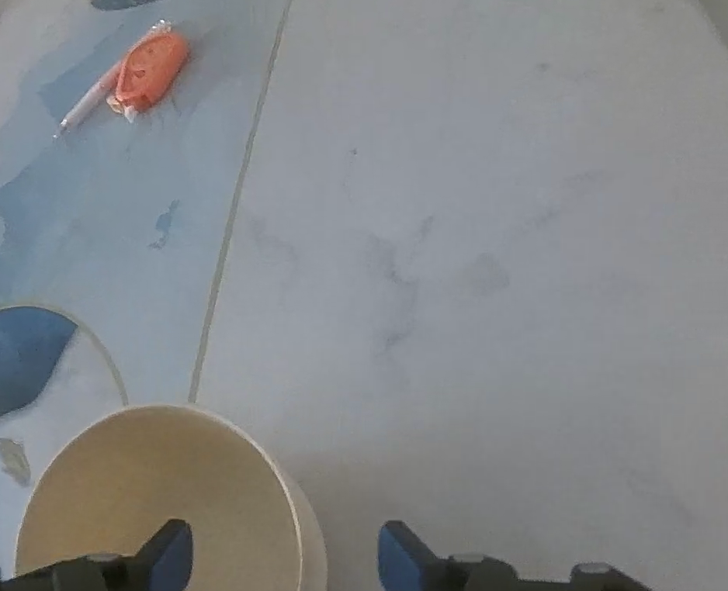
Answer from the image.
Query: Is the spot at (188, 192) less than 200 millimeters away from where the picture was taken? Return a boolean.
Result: False
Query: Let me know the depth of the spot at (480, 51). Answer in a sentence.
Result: It's roughly 342 millimeters from the lens.
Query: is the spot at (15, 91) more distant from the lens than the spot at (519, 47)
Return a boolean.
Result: True
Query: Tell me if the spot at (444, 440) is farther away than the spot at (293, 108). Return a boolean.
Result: False
